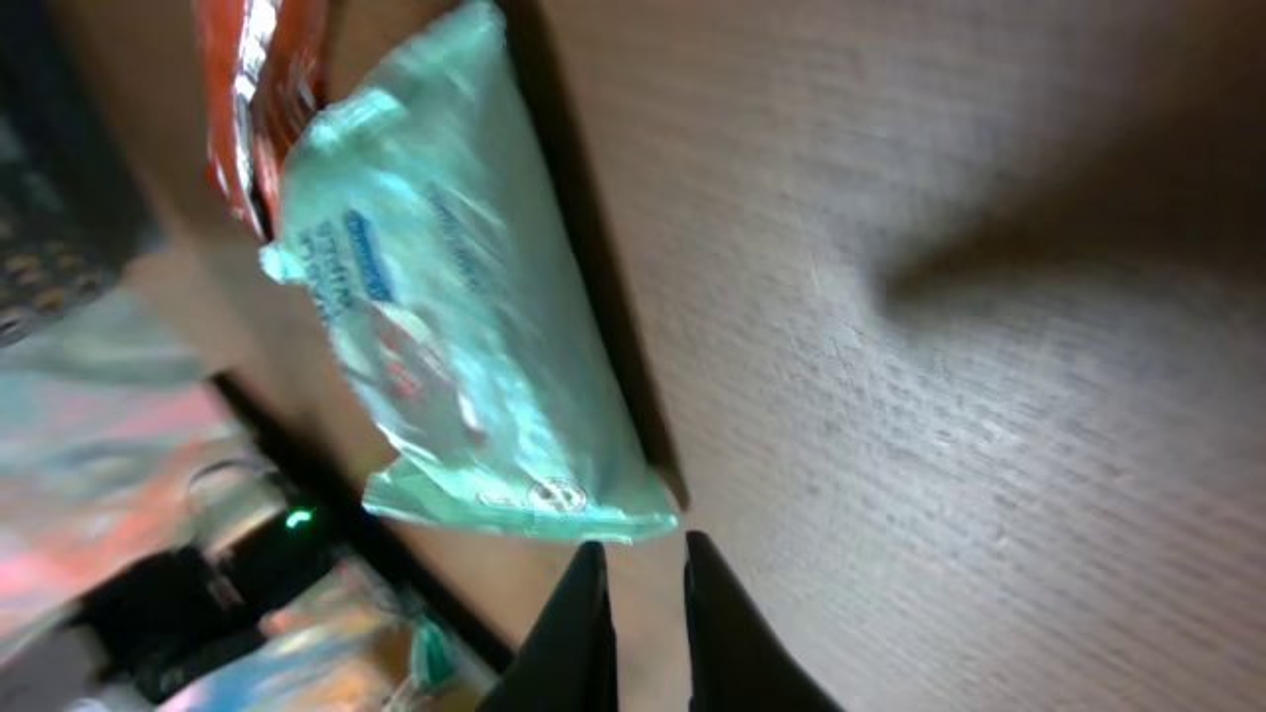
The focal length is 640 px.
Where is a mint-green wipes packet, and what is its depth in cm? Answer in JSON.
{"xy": [424, 248], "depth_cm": 12.2}
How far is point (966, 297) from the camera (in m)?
0.089
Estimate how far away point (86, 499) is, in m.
0.888
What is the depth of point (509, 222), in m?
0.122
